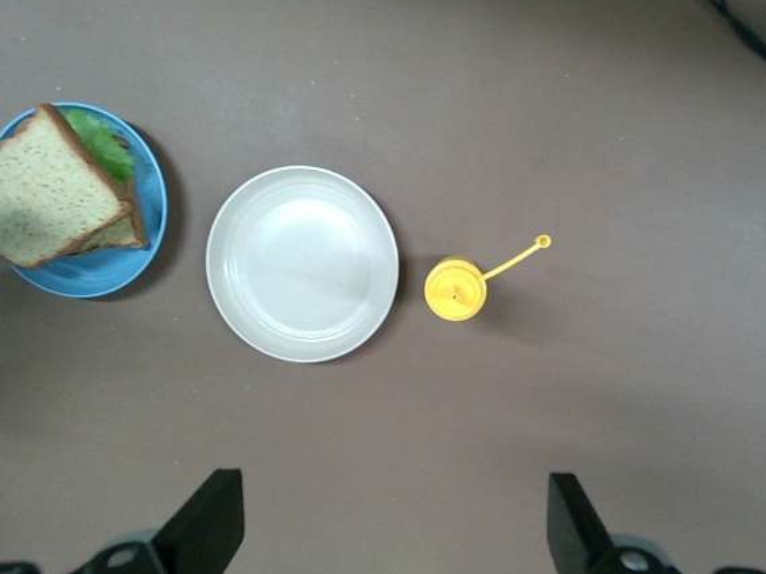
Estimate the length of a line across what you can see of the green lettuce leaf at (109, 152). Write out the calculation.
Real span ≈ 8.5 cm
Edges: (77, 109), (130, 179)
Apparent span = √((130 − 77)² + (179 − 109)²) = 88 px
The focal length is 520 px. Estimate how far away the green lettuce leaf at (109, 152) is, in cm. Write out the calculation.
Distance = focal length × real span ÷ apparent span = 520 × 8.5 ÷ 88 = 50.2 cm
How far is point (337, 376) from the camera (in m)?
0.564
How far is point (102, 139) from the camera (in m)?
0.528
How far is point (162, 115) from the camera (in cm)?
54.7
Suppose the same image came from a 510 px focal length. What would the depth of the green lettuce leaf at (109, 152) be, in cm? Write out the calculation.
Distance = focal length × real span ÷ apparent span = 510 × 8.5 ÷ 88 = 49.3 cm
